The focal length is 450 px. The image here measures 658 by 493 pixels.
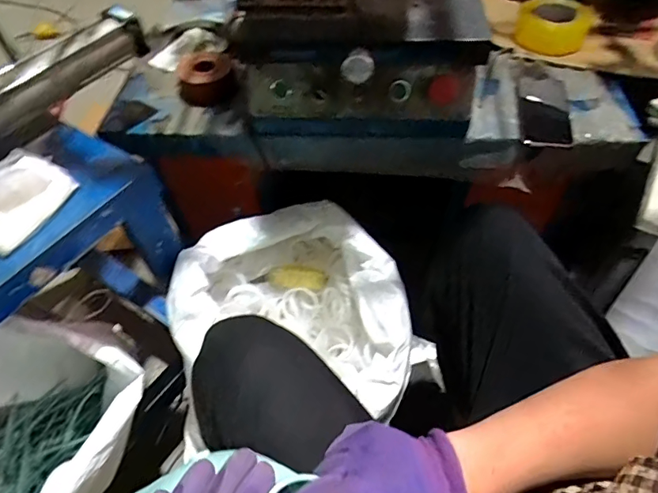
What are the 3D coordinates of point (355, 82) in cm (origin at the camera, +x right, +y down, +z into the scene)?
(3.7, -23.2, 64.2)

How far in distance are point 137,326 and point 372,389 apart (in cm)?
83.0

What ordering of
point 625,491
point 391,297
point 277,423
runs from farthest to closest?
point 391,297
point 277,423
point 625,491

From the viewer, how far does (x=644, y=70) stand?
74.1cm

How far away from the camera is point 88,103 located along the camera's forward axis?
1.042 metres

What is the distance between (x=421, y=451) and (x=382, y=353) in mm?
320

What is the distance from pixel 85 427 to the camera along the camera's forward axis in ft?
2.822

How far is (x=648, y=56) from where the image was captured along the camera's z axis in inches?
30.55

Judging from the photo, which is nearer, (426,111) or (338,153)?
(426,111)

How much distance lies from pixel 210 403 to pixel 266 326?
103mm

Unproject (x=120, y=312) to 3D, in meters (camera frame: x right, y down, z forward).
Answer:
(-0.547, 0.173, 1.190)

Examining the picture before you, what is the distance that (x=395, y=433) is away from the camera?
1.146 feet

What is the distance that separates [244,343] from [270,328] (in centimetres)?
3.7

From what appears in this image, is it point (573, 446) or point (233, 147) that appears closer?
point (573, 446)

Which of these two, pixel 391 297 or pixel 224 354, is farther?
pixel 391 297

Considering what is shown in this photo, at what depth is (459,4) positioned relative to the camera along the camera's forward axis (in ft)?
2.291

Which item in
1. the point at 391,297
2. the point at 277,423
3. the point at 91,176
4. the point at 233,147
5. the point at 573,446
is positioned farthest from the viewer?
the point at 233,147

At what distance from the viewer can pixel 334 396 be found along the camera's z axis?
0.501 metres

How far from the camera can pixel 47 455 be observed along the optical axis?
74.7 centimetres

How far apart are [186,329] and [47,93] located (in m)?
0.378

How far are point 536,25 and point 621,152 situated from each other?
10.52 inches

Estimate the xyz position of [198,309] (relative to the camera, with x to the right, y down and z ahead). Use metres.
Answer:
(-0.186, 0.090, 0.650)

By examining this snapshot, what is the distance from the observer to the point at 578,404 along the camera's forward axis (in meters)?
0.370
